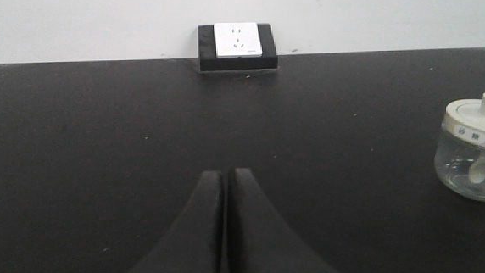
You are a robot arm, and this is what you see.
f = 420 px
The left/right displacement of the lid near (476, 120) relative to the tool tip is 23.9 centimetres right.
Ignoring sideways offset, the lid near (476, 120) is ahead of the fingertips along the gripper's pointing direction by 25.3 centimetres.
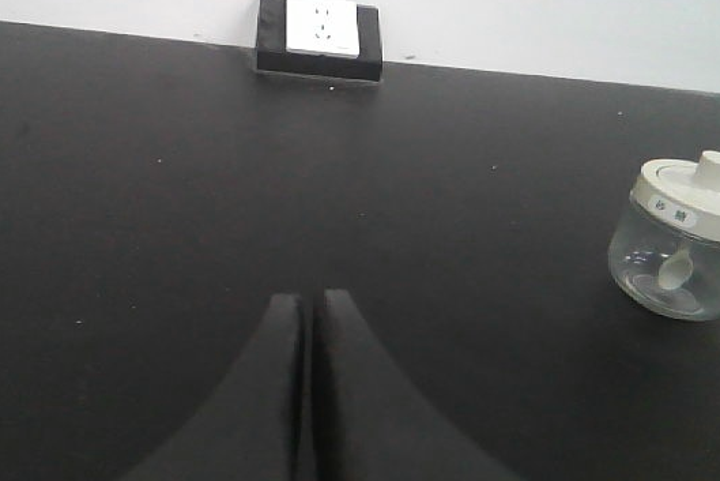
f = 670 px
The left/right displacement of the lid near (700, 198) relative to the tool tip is 23.4 centimetres right.
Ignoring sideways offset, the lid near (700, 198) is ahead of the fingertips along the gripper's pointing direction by 26.0 centimetres.
